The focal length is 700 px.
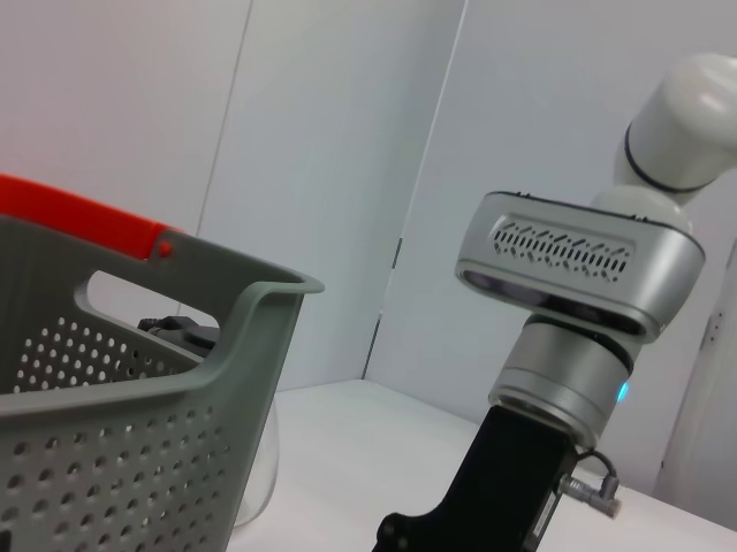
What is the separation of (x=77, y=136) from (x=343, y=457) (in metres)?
0.367

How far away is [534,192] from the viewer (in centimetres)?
89.6

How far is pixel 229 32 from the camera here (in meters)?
0.594

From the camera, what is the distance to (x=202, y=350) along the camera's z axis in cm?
45.4

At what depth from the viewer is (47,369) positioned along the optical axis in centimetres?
42.3

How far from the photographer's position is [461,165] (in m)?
0.937

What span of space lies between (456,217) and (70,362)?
2.017 feet

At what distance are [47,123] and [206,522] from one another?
0.311 m

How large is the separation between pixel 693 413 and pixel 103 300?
2.177 feet

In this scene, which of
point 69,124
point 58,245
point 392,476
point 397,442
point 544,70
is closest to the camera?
point 58,245

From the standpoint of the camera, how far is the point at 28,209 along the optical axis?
16.84 inches

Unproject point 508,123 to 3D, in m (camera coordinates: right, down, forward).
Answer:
(0.190, -0.205, 0.912)

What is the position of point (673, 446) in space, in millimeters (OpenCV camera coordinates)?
(366, 195, 833)

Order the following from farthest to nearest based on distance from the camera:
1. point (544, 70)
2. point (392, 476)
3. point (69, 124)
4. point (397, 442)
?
point (544, 70)
point (397, 442)
point (392, 476)
point (69, 124)

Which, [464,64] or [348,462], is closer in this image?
[348,462]

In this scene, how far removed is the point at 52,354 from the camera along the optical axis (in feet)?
1.389

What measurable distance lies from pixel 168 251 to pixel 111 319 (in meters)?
0.060

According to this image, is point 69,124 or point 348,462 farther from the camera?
point 348,462

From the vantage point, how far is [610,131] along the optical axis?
860 mm

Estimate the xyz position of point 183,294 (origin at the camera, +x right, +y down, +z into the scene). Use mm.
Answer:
(-96, 7, 381)

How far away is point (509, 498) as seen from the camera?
33.5cm

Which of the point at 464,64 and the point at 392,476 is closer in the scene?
the point at 392,476

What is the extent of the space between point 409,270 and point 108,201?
500 millimetres
